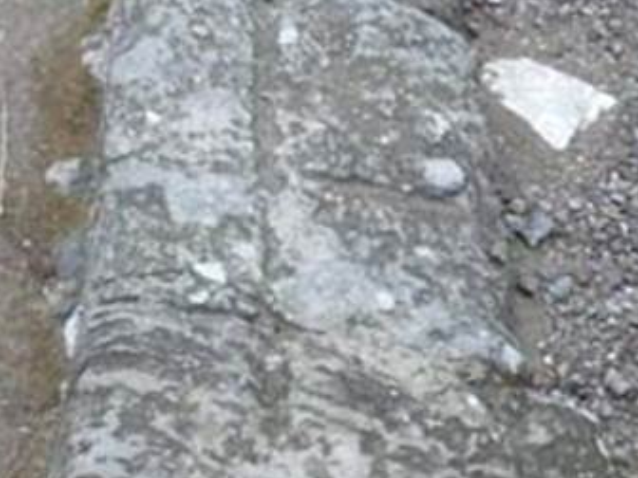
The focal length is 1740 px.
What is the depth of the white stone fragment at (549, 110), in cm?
316.6
